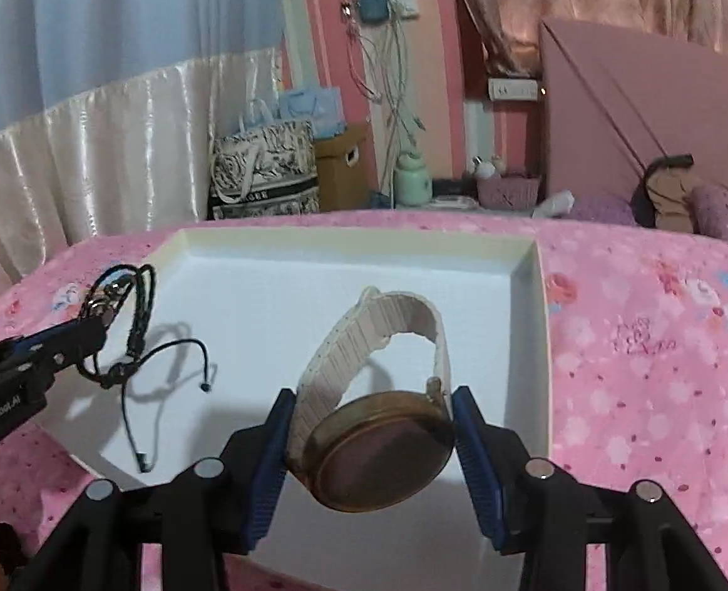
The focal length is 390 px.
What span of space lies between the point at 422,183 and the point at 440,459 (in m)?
1.102

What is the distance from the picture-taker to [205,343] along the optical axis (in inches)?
10.38

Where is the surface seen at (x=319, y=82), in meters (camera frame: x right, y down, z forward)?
(-0.142, -0.667, 1.071)

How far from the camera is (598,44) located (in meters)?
0.731

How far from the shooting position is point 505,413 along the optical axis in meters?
0.185

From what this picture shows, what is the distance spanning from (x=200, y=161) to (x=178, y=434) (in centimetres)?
63.2

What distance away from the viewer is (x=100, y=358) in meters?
0.262

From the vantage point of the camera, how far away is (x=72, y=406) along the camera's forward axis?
221mm

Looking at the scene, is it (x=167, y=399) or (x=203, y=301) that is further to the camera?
(x=203, y=301)

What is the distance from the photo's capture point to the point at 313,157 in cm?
88.9

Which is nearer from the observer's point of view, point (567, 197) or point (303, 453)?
point (303, 453)

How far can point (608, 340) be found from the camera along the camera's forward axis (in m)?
0.208

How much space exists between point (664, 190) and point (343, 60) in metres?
0.998

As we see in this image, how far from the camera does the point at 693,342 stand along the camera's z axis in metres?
0.181

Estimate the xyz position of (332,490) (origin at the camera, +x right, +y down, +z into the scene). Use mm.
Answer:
(-9, 52, 94)

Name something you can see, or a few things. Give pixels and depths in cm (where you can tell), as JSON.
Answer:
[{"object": "watch", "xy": [381, 458], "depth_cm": 9.4}, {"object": "shallow white box", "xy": [531, 333]}, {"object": "beige band", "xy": [371, 339]}]

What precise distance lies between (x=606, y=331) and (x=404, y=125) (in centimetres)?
102.5

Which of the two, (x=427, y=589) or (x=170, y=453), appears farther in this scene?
(x=170, y=453)
